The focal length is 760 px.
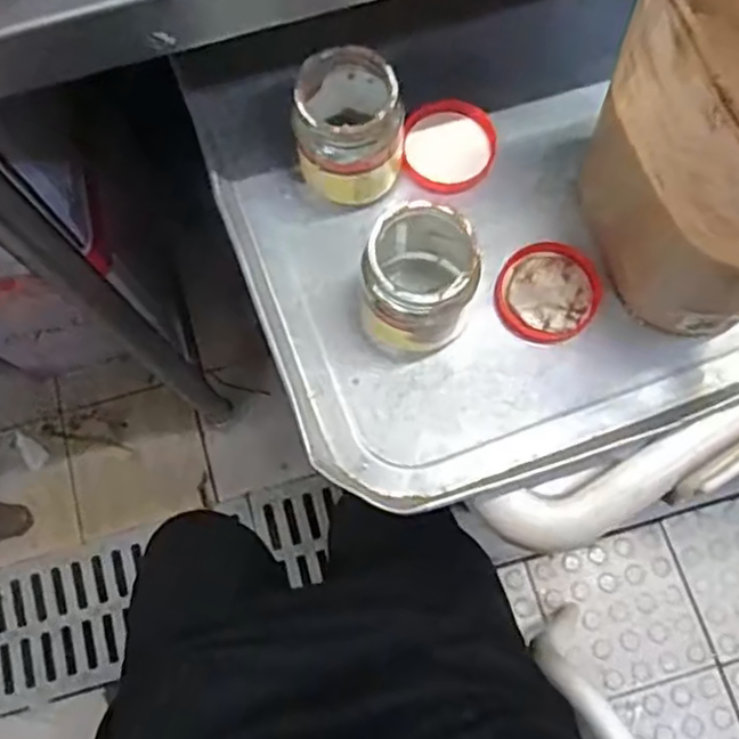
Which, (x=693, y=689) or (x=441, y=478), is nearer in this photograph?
(x=441, y=478)

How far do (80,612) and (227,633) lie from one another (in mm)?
575

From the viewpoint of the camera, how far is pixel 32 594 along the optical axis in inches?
42.60

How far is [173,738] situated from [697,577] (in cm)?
78.5

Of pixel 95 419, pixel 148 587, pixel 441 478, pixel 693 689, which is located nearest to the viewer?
pixel 441 478

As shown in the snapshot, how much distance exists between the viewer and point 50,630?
1.071 metres

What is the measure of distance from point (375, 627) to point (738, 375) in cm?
31.6

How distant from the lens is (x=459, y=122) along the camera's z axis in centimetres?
52.0

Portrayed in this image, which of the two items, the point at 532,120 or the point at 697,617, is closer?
the point at 532,120

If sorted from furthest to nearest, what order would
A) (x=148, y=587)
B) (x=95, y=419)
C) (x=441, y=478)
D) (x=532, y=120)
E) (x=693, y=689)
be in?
1. (x=95, y=419)
2. (x=693, y=689)
3. (x=148, y=587)
4. (x=532, y=120)
5. (x=441, y=478)

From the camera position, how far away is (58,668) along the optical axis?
105.7 cm

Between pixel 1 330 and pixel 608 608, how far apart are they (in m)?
0.927

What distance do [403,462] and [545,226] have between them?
0.604 ft

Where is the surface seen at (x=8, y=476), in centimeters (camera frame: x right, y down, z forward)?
(-53.9, 15.9, 113.0)

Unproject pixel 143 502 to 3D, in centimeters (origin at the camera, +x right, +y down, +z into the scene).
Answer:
(-33.6, 19.7, 112.2)

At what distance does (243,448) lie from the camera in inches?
44.21

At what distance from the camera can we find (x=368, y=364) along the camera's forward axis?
487 mm

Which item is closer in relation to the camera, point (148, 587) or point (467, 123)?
point (467, 123)

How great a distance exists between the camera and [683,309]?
44.6 cm

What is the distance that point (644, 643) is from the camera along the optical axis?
102.6 centimetres

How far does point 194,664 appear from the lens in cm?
59.2

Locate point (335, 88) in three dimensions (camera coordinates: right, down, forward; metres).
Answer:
(-0.022, -0.188, 0.505)

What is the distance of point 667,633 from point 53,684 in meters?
0.846
